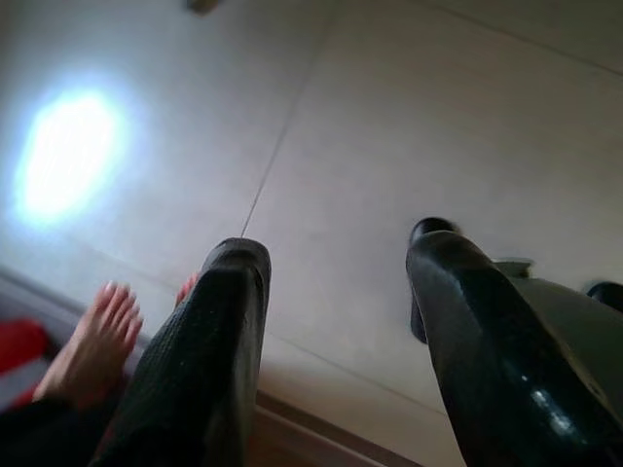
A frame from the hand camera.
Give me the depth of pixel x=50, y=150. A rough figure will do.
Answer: around 71 centimeters
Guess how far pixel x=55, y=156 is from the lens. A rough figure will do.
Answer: around 71 centimeters
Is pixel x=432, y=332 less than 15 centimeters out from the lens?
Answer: yes
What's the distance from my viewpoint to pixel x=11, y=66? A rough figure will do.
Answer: around 77 centimeters
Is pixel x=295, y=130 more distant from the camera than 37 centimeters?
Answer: yes
